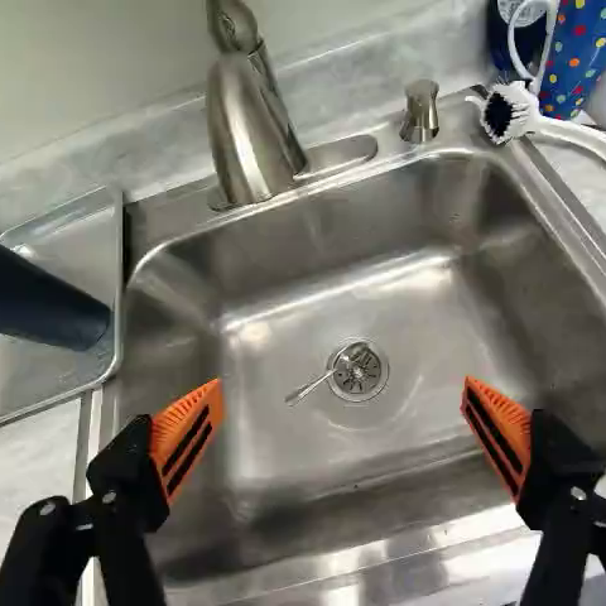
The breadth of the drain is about 0.11 metres.
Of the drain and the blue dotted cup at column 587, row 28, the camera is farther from the drain.
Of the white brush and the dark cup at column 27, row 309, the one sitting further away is the white brush.
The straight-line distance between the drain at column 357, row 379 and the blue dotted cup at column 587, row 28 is 0.52 metres.
